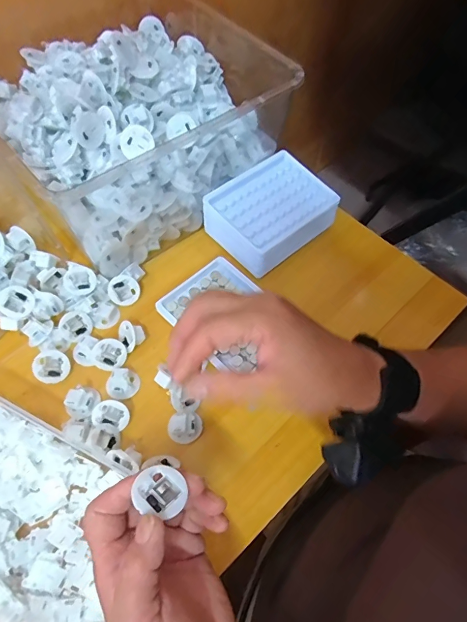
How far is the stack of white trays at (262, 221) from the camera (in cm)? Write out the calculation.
Endpoints: (220, 246), (315, 175)
Real size ≈ 13.8 cm
Size in pixels = sqrt((315 - 220)^2 + (246 - 175)^2) = 119 px
Focal length ≈ 400 px
Distance from the camera = focal length * real size / size in pixels = 400 * 13.8 / 119 = 46.4 cm
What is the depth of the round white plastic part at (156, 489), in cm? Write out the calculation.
Endpoints: (130, 492), (188, 492)
Real size ≈ 3.6 cm
Size in pixels = 188 - 130 = 58 px
Distance from the camera = focal length * real size / size in pixels = 400 * 3.6 / 58 = 24.8 cm
